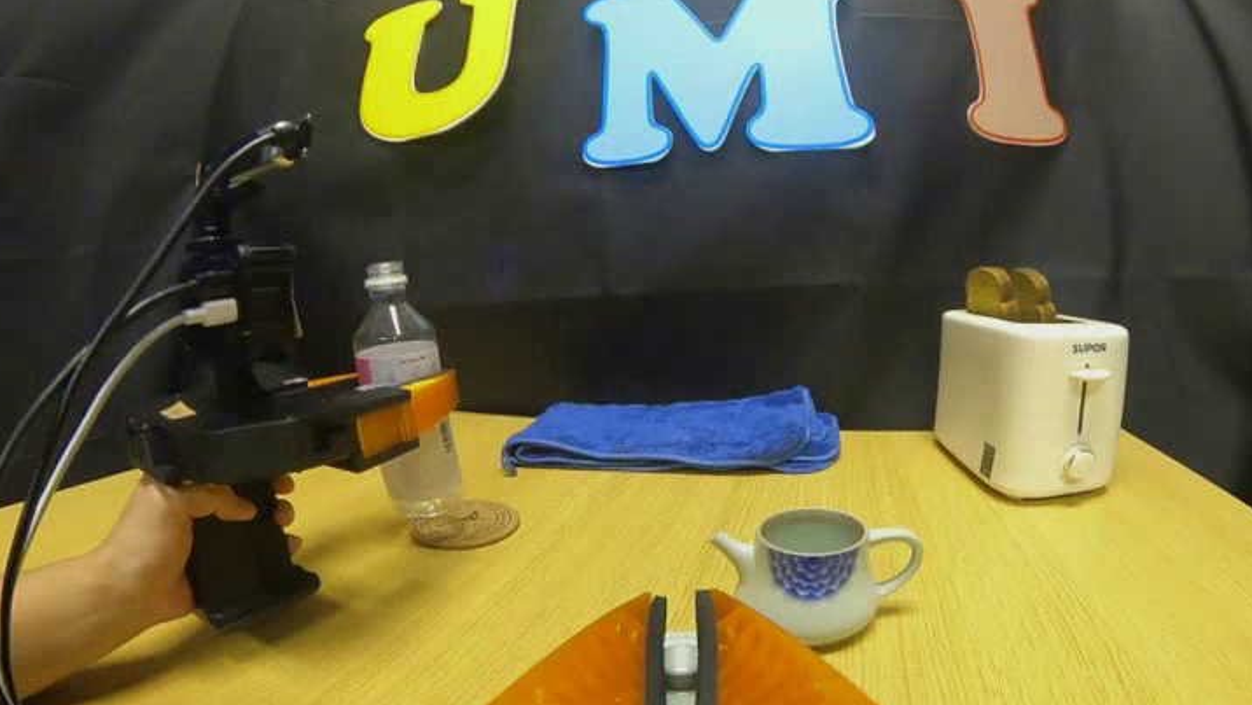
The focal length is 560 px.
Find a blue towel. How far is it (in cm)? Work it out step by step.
Pixel: (761, 432)
Edge pixels: (520, 431), (838, 429)
Size in the image = √((838 - 520)² + (431 - 429)²) = 318 px
Actual size ≈ 34.1 cm
Depth = focal length × actual size / size in the image = 560 × 34.1 / 318 = 60.1 cm
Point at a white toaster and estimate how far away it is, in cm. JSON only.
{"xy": [1032, 375], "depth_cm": 37.3}
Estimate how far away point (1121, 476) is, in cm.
40.1
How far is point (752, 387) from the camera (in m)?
0.656
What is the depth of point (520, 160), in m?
0.651
